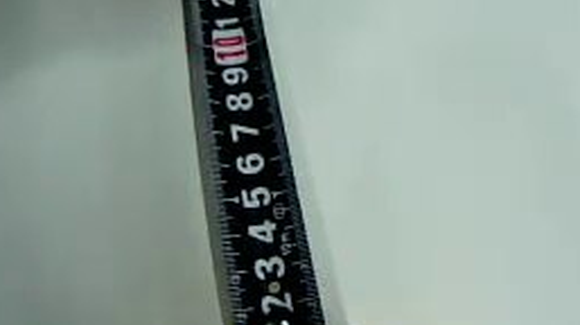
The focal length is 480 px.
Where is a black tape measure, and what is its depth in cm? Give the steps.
Location: (253, 211)
Edges: (204, 160), (286, 147)
Span in pixels = √((286 - 204)² + (160 - 147)²) = 83 px
Real span ≈ 2.4 cm
Distance = focal length × real span / span in pixels = 480 × 2.4 / 83 = 13.9 cm
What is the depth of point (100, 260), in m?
0.14
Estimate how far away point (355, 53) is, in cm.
16.1
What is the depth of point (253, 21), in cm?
15.5
